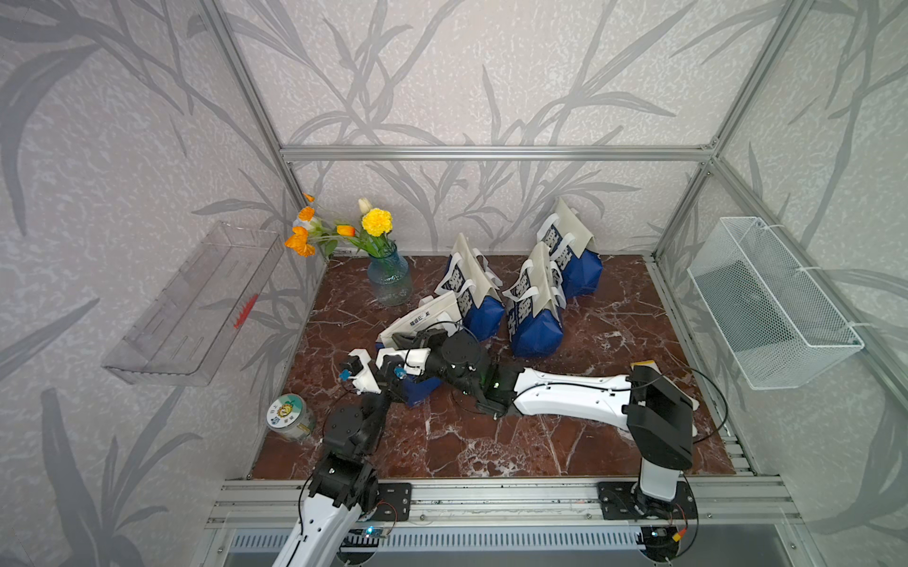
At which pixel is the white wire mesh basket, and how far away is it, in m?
(792, 341), 0.609 m
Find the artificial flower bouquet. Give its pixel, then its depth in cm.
(309, 230), 93.2 cm
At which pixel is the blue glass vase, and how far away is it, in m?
(389, 280), 1.010 m
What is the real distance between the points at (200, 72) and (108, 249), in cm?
42.2
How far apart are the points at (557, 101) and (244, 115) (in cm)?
77.3
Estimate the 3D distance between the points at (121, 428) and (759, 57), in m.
1.45
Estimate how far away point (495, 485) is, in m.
0.78
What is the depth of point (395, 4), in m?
0.73
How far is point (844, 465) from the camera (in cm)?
64.7
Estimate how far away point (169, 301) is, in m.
0.64
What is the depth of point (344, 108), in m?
0.89
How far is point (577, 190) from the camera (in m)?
1.08
